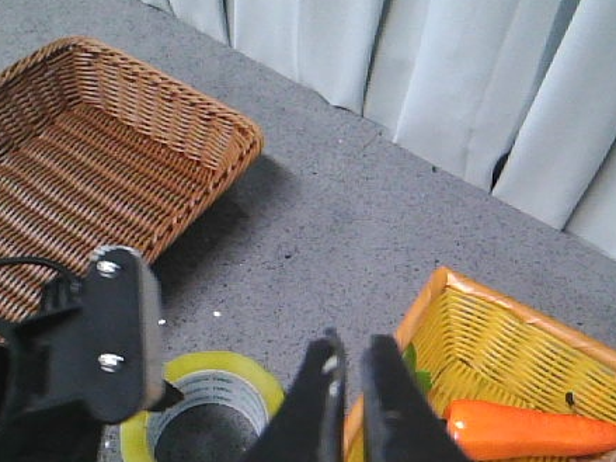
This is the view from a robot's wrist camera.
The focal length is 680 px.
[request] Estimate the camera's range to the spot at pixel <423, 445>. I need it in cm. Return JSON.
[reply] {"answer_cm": 7.9}
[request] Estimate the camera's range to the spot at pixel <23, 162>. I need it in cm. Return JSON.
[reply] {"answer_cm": 63.7}
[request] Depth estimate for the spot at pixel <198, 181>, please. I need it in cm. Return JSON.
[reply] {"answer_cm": 63.7}
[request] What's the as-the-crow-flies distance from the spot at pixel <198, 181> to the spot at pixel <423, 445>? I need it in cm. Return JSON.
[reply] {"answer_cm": 57.4}
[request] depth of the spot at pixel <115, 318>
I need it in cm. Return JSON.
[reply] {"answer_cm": 28.7}
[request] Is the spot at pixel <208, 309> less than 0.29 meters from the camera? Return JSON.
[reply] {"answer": false}
